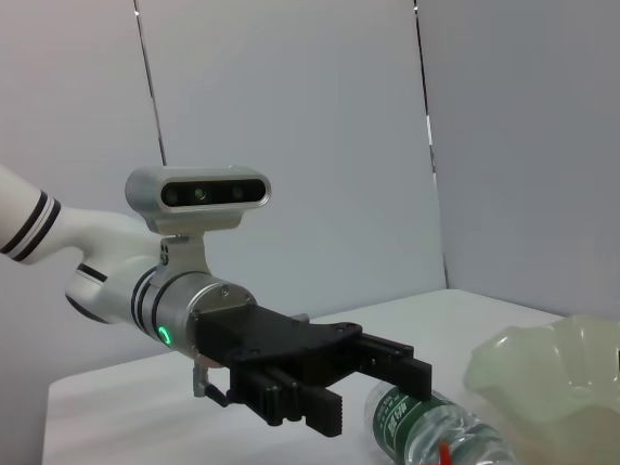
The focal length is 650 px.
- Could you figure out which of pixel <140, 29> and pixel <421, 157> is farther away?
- pixel <421, 157>
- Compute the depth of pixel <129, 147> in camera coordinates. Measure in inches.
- approx. 35in
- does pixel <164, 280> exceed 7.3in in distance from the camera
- yep
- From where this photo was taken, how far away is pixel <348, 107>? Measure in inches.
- approx. 38in
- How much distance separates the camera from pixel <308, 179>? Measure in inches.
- approx. 38in
